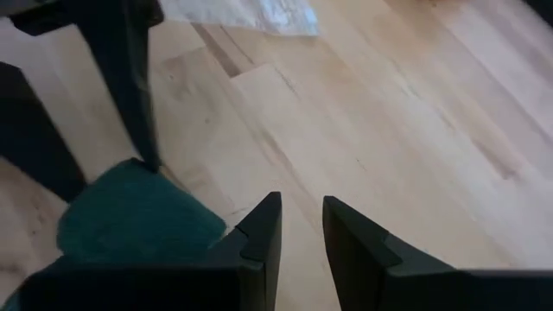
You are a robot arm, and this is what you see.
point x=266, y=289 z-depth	6 cm
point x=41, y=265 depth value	13 cm
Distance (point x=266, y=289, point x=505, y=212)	21 cm
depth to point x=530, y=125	24 cm
